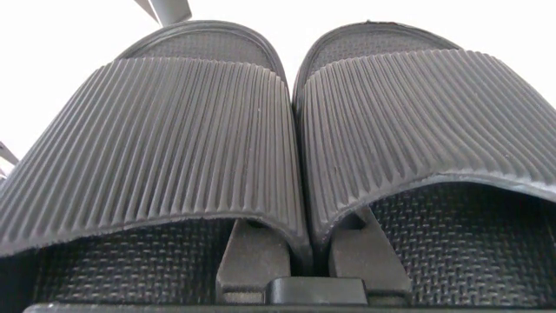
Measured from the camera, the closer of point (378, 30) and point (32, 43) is point (378, 30).
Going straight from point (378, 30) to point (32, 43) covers 72.6 cm.
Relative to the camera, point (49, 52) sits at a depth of 57.0 cm.
